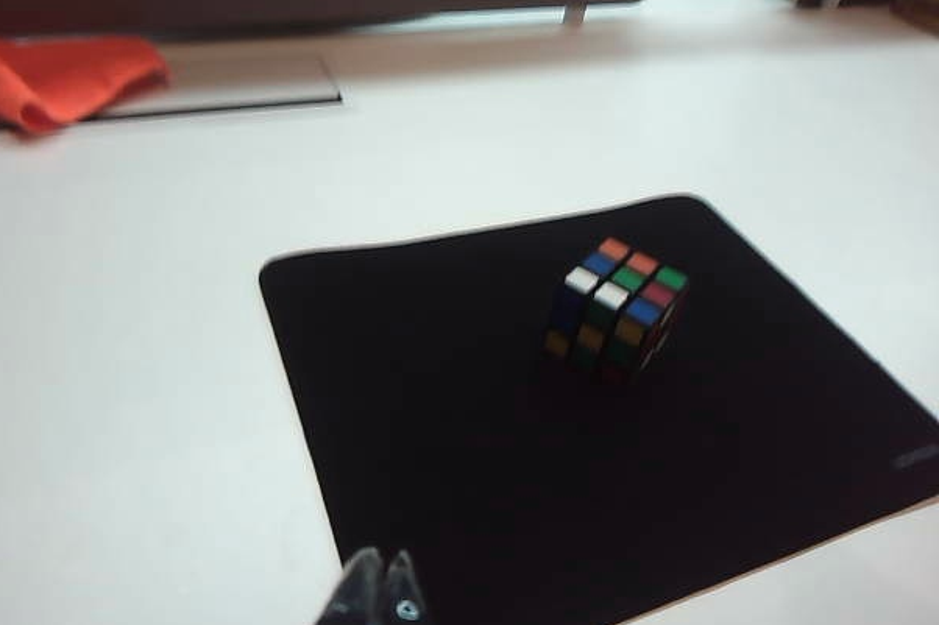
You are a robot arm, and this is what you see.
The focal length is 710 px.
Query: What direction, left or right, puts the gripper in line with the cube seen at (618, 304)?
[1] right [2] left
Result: 1
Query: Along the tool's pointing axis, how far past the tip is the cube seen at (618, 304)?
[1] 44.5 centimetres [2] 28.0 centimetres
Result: 2
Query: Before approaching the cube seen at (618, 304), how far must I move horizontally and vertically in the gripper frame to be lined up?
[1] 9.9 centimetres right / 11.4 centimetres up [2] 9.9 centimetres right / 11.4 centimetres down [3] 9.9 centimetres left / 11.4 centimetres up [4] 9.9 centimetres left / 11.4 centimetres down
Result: 2
